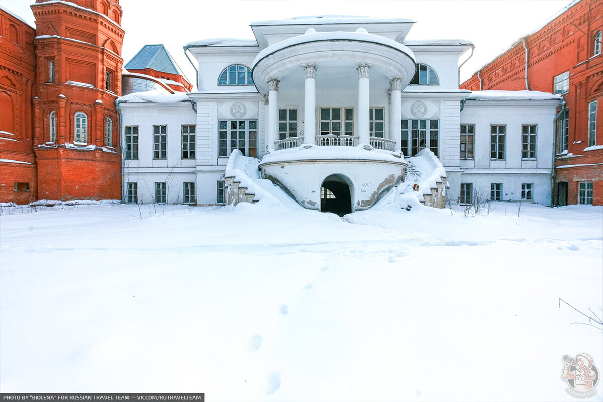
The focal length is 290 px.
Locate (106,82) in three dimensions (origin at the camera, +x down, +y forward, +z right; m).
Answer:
(-7.06, 16.97, -11.59)

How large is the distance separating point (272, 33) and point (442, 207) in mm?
11284

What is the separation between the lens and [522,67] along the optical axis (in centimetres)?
1920

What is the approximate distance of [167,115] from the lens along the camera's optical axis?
55.1 feet

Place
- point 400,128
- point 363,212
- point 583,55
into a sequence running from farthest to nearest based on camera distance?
1. point 583,55
2. point 400,128
3. point 363,212

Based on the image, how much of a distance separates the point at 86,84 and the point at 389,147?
55.1 ft

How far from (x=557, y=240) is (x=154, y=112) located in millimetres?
18650

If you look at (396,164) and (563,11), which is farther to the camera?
(563,11)

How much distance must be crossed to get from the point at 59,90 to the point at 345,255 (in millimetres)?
19010

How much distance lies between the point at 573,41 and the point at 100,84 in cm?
2599

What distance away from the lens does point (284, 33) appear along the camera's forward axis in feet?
45.8

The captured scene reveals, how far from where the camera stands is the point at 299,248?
4.71m

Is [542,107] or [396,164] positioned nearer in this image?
[396,164]

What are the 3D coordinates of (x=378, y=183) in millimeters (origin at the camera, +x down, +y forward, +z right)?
(-657, 10523, 2822)

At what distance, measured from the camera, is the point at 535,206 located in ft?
45.7

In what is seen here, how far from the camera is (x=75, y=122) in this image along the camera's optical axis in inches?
620

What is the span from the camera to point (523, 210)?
1161 cm

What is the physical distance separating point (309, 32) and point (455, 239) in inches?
369

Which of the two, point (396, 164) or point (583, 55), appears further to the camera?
point (583, 55)

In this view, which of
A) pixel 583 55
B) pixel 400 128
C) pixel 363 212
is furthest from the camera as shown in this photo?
pixel 583 55

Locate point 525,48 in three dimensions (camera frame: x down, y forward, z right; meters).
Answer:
(-10.03, 18.80, 14.76)

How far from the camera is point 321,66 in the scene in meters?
11.3

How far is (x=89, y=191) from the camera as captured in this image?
51.7 ft
